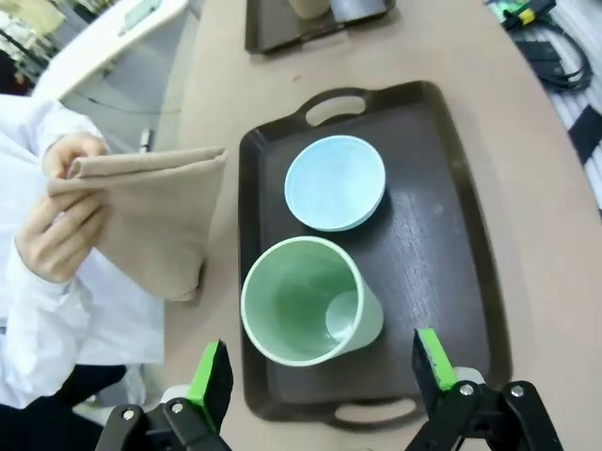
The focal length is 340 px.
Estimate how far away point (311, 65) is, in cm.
51.8
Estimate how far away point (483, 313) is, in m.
0.311
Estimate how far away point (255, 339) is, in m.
0.223
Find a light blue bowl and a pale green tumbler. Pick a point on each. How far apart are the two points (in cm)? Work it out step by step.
Light blue bowl: pixel (335, 178), depth ≈ 36.8 cm
Pale green tumbler: pixel (310, 310), depth ≈ 33.2 cm
Gap in the image plane ≈ 13.8 cm
Depth gap = 36.8 - 33.2 = 3.6 cm
Distance = sqrt(gap in the image plane^2 + depth gap^2) = sqrt(13.8^2 + 3.6^2) = 14.3 cm
